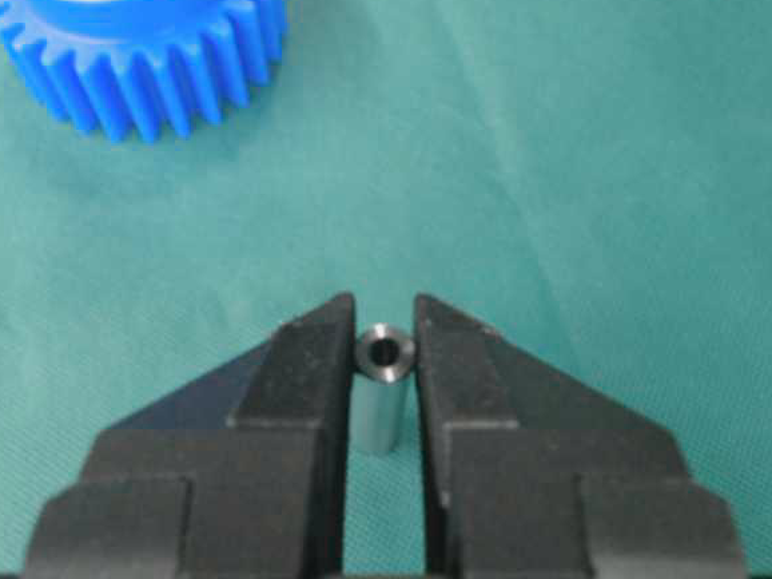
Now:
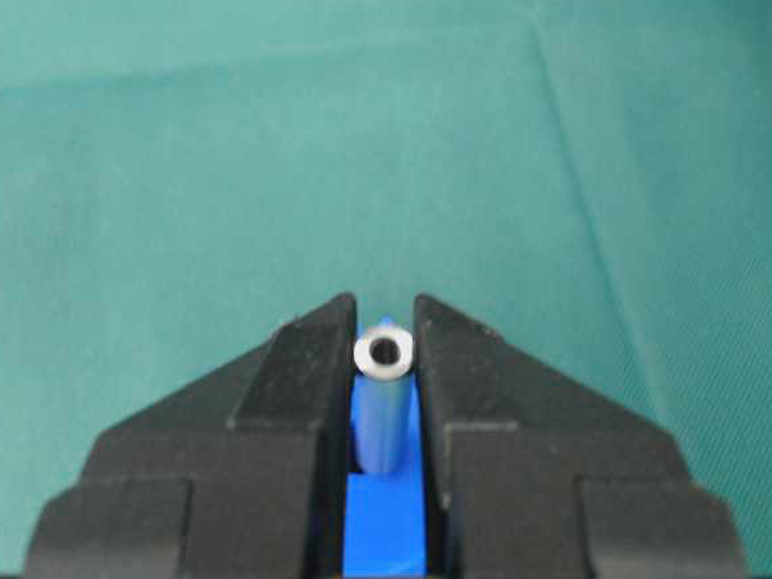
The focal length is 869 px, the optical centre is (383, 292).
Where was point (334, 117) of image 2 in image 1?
out of view
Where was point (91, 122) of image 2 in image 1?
out of view
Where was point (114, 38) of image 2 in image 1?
out of view
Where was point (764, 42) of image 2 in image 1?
out of view
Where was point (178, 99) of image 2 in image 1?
out of view
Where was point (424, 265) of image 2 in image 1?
out of view
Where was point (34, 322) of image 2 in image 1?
out of view
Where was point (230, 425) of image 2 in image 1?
on the gripper
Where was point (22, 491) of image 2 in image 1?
out of view
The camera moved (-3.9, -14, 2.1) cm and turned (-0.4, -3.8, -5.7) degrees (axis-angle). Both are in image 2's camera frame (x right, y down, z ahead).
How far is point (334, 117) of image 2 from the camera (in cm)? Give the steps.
Same point in image 1: out of view, so can't triangulate
Depth ~ 30.3 cm
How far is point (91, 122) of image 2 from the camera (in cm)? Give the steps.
Same point in image 1: out of view, so can't triangulate
Depth ~ 30.4 cm
